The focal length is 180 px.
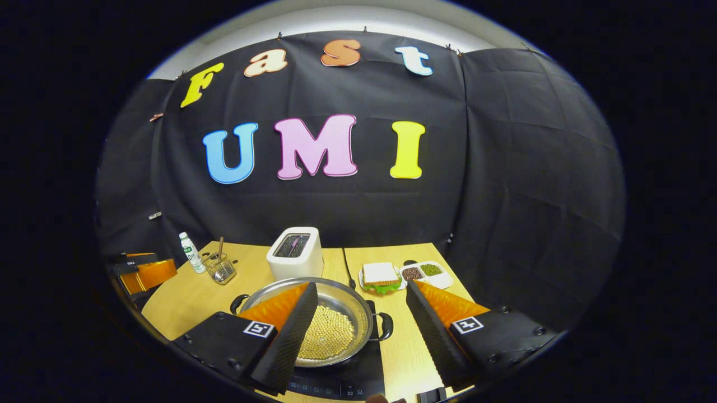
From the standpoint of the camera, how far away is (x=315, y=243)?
547mm

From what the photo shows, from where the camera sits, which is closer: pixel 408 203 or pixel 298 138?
pixel 298 138

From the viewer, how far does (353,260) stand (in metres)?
0.691

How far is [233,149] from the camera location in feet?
2.316

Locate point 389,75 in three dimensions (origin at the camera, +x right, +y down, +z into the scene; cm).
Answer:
(14.8, -74.0, 67.4)

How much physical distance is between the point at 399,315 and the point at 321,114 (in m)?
0.908

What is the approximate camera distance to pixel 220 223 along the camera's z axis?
2.590 feet

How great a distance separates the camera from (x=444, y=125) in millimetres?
790

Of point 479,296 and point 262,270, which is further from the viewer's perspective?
point 479,296

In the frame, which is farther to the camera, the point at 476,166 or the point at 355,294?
the point at 476,166

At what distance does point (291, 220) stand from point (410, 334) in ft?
2.524

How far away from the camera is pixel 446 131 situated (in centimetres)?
80.2

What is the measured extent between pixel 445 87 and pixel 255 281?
1.378 meters

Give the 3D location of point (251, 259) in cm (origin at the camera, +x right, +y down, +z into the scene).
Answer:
(-48.2, 27.6, 67.8)

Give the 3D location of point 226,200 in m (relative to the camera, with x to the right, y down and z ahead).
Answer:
(-0.702, -0.030, 0.774)

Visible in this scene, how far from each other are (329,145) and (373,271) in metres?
0.618

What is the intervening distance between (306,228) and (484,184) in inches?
34.96

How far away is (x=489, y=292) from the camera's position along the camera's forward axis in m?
0.706

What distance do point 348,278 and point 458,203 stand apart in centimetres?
78.5

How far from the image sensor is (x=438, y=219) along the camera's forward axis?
966 millimetres

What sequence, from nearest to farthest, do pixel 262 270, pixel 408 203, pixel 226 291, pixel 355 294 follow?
pixel 355 294 → pixel 226 291 → pixel 262 270 → pixel 408 203

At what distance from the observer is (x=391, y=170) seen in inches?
33.09

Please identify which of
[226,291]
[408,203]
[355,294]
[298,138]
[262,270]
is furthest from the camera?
[408,203]
